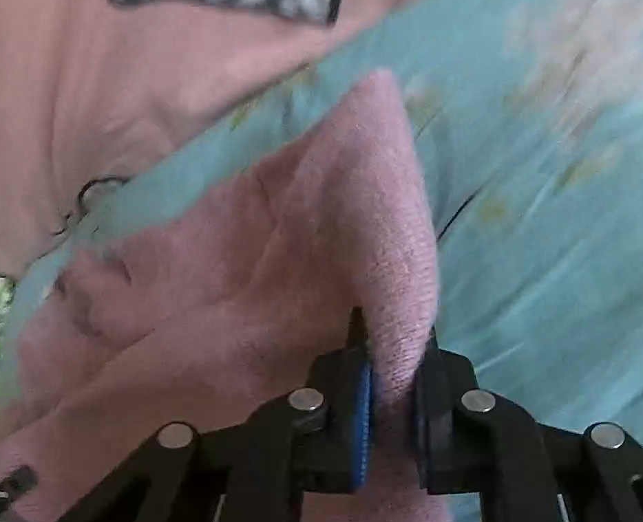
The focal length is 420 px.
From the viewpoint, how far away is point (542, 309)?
0.362ft

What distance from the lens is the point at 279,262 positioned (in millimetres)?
156

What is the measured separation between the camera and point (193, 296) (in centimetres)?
19.2

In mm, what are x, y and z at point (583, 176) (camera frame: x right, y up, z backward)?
(78, 24, -108)

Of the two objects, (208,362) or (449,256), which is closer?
(449,256)

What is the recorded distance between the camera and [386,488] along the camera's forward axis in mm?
97

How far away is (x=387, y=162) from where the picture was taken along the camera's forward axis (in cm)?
11.6

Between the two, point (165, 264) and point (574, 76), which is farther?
point (165, 264)

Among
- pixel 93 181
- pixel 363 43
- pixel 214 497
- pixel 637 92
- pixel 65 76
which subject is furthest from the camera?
pixel 93 181

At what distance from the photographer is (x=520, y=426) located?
0.068 metres

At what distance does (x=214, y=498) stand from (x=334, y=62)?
0.610ft

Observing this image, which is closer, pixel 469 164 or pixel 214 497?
pixel 214 497

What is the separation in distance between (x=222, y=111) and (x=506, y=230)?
0.196 m

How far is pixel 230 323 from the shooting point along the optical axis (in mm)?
169

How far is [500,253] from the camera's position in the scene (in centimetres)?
12.2

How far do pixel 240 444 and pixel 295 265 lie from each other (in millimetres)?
83

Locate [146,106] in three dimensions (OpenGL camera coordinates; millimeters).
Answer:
(-119, 96, -249)

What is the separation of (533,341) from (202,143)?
216 mm

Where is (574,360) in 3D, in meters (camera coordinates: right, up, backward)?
(0.069, -0.030, -0.101)

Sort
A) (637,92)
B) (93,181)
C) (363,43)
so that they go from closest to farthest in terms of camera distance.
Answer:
(637,92), (363,43), (93,181)

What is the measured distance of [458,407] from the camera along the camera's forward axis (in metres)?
0.077

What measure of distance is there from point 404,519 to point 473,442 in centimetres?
4.2

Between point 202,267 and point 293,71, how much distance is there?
4.67 inches
